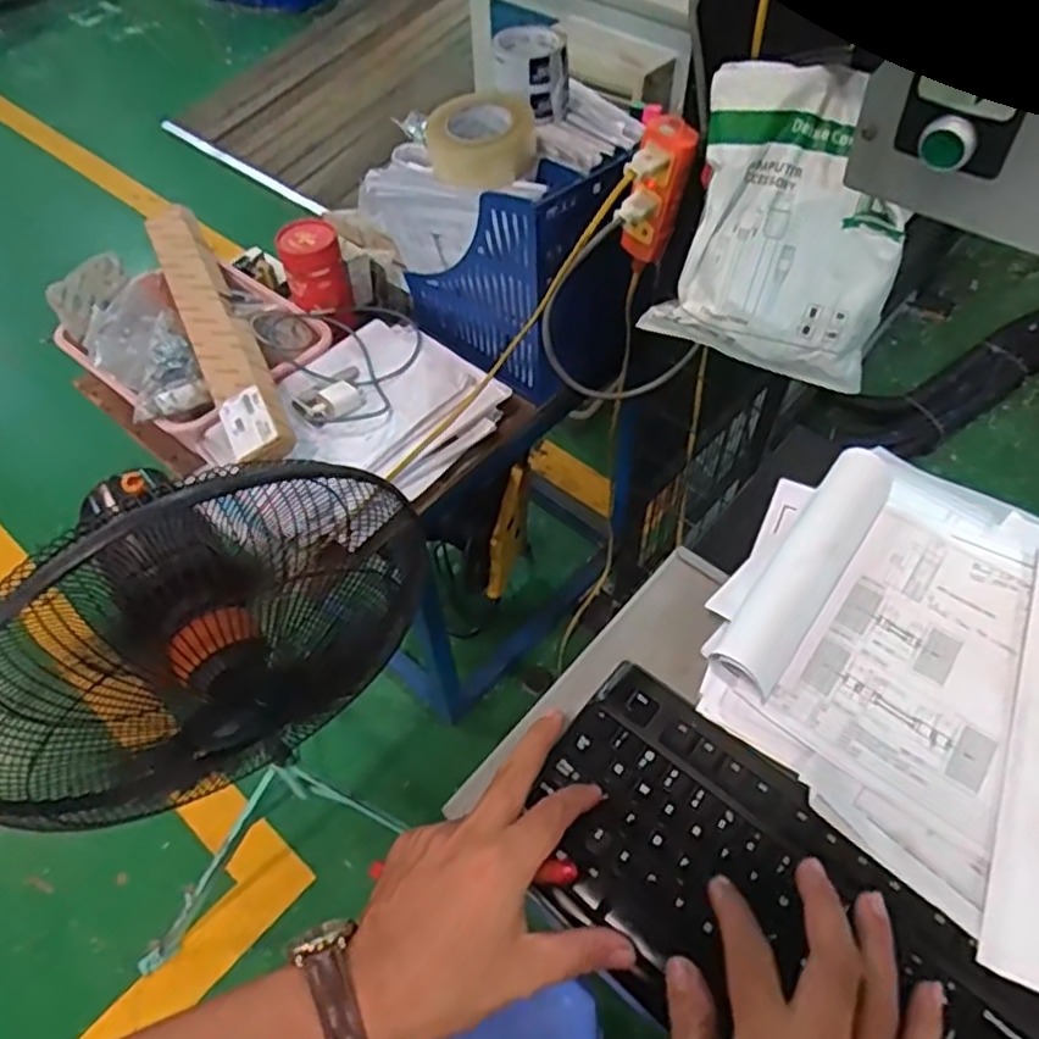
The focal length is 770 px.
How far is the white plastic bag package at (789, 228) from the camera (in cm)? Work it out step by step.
Opposite edges: (838, 65), (747, 365)
Physical size: about 29.0 cm
Size in the image = sqrt((838 - 747)^2 + (365 - 65)^2) = 313 px
Distance from the camera = focal length * physical size / size in the image = 770 * 29.0 / 313 = 71.3 cm
